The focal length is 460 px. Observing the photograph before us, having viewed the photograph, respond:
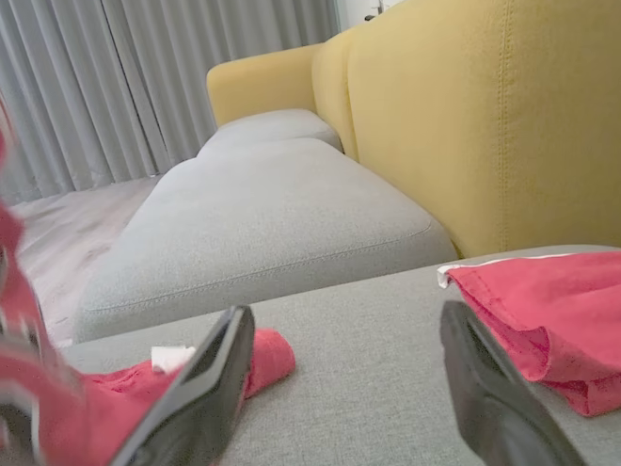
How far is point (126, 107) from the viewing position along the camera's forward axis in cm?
364.2

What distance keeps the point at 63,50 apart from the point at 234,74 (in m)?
1.491

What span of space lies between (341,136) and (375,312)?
1.574 meters

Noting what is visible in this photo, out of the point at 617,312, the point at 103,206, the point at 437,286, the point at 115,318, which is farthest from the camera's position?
the point at 103,206

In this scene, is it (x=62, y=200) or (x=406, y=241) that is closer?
(x=406, y=241)

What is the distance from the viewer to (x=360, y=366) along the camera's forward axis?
0.313 metres

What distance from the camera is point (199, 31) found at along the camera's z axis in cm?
353.8

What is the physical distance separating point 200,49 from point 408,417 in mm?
3703

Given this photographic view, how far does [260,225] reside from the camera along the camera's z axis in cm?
73.2

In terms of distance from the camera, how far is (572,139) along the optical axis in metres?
0.557

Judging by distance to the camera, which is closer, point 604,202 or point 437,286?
point 437,286

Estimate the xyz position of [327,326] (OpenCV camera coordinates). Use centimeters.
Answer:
(1.4, 7.6, 37.4)

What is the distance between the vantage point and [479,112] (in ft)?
1.949

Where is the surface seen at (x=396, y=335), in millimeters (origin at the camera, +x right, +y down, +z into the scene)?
(65, 78, 343)

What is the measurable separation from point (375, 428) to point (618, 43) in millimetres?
532

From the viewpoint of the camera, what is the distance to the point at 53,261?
209.3 cm

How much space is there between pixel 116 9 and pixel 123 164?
3.499 ft

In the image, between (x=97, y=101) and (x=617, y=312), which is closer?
(x=617, y=312)

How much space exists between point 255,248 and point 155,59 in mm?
3322

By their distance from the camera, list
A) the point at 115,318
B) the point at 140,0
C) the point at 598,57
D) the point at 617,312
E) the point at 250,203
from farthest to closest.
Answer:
the point at 140,0, the point at 250,203, the point at 115,318, the point at 598,57, the point at 617,312

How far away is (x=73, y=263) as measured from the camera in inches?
79.15

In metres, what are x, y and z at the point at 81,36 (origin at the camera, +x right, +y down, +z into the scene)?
(-1.603, -1.372, 3.487)

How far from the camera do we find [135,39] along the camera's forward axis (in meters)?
3.518
